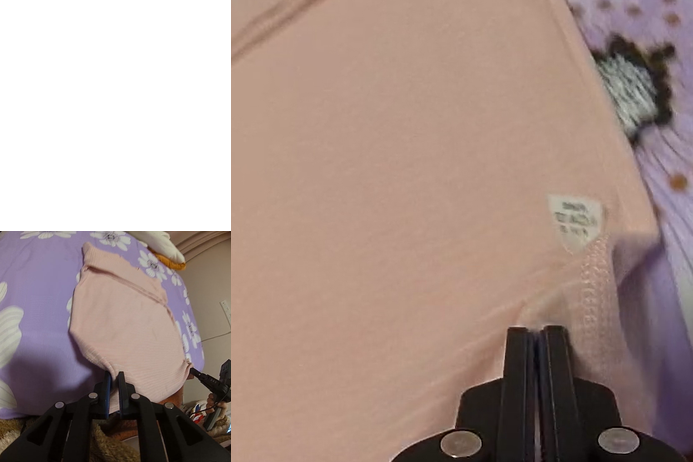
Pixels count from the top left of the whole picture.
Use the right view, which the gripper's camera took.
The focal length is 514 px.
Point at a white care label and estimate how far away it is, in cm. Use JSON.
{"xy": [579, 219], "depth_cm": 16.0}
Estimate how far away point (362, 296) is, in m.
0.18
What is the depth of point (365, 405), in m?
0.17
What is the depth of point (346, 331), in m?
0.18
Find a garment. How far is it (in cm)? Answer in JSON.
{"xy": [334, 156], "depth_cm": 22.0}
